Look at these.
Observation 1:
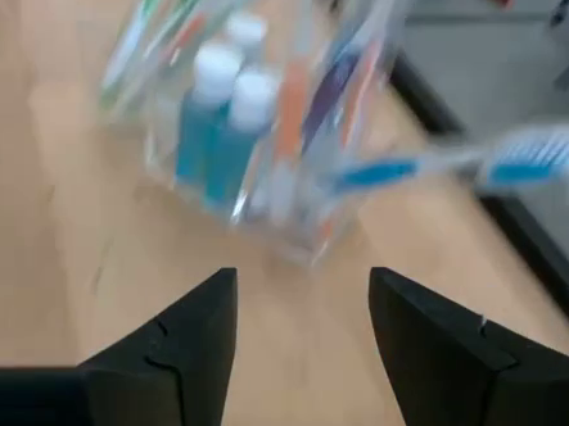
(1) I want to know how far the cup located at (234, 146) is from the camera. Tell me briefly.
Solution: Close to 0.209 metres.
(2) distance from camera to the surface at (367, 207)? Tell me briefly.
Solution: That's 0.303 metres.
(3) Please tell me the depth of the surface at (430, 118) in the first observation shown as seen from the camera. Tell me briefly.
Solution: Looks like 0.366 metres.
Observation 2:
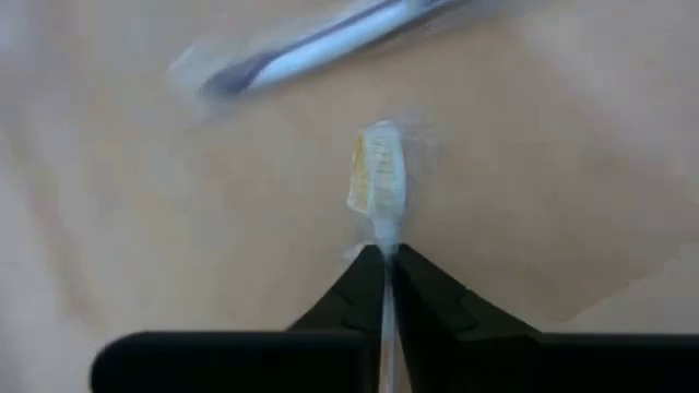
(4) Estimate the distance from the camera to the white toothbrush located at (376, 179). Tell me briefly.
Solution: Its depth is about 0.104 metres.
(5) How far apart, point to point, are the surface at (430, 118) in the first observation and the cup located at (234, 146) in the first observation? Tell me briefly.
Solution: Roughly 0.224 metres.
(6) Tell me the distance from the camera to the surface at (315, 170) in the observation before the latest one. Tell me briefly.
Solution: 0.207 metres.
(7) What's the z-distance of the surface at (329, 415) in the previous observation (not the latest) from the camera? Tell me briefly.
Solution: That's 0.215 metres.
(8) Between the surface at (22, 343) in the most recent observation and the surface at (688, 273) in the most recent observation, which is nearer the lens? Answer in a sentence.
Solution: The closer one is the surface at (688, 273) in the most recent observation.
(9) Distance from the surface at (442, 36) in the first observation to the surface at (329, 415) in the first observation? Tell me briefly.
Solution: That's roughly 2.557 metres.
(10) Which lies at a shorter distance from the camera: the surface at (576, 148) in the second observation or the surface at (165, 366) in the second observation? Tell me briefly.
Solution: The surface at (165, 366) in the second observation, it seems.
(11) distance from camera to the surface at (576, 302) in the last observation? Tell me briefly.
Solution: Around 0.089 metres.
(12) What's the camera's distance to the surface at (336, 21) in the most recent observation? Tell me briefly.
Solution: Roughly 0.111 metres from the viewpoint.
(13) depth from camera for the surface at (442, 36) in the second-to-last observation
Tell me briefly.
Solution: 2.356 metres from the camera.
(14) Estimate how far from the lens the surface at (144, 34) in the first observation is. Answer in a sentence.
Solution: The camera is 0.226 metres from the surface at (144, 34) in the first observation.
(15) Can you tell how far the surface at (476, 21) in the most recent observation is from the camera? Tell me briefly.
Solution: Maybe 0.101 metres.
